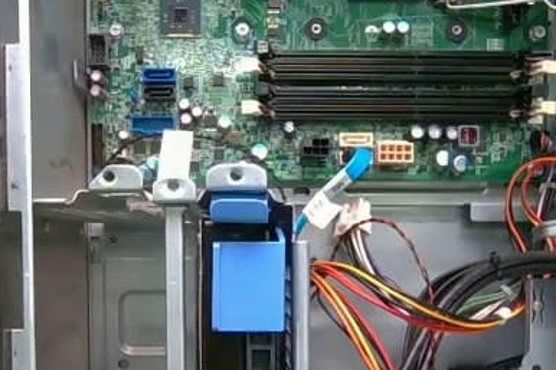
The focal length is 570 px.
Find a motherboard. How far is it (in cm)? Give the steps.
Pixel: (294, 38)
Opposite edges: (88, 48), (545, 48)
Size in pixels = 545 − 88 = 457 px
Physical size ≈ 24.4 cm
Depth = focal length × physical size ÷ size in pixels = 570 × 24.4 ÷ 457 = 30.4 cm
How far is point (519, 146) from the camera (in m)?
0.308
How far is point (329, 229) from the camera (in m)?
0.315
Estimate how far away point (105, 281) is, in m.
0.321
